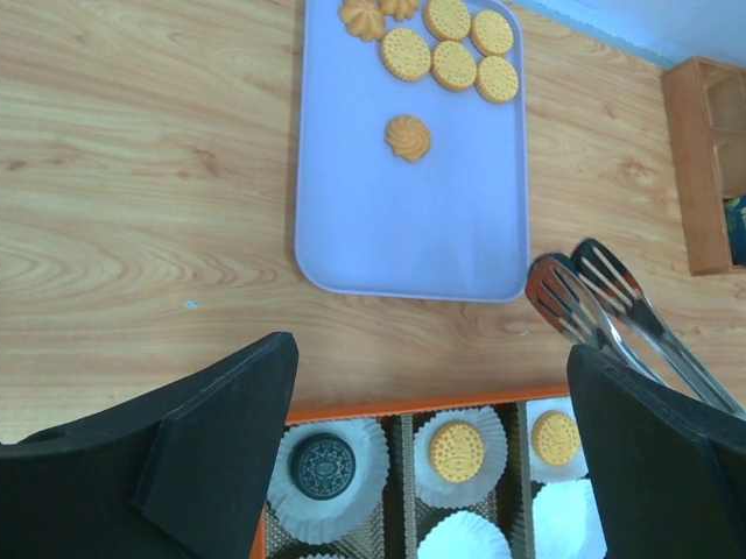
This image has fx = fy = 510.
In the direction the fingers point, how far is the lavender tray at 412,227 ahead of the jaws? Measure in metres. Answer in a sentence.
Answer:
The gripper's remaining advance to be level with the lavender tray at 412,227 is 0.238 m.
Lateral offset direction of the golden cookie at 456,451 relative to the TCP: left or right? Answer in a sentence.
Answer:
To line up with the golden cookie at 456,451, the gripper must shift right.
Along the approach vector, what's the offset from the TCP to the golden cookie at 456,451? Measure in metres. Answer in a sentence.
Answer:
The along-axis distance from the fingertips to the golden cookie at 456,451 works out to 0.079 m.
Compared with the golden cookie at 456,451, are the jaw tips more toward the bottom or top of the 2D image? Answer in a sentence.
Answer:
The jaw tips are nearer the top of the 2D image than the golden cookie at 456,451.
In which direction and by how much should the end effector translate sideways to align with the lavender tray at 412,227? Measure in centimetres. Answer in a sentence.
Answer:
The side offset from the fingertips to the lavender tray at 412,227 works out to 2.0 cm to the left.
